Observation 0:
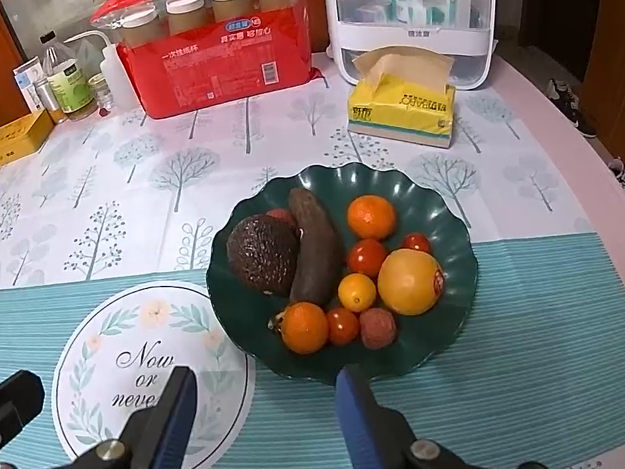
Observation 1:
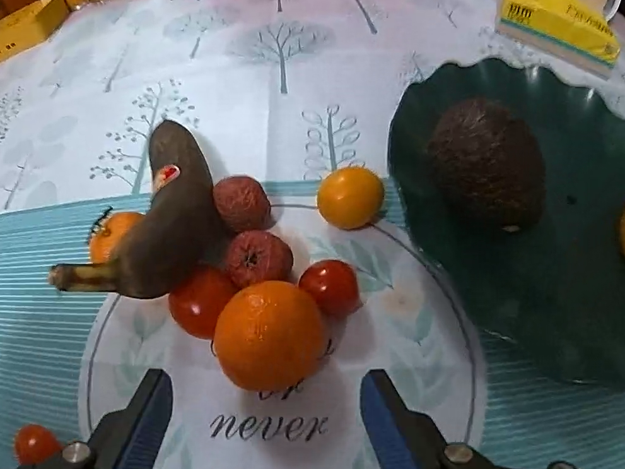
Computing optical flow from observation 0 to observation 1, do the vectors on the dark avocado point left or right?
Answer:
right
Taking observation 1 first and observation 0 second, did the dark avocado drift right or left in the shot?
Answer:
left
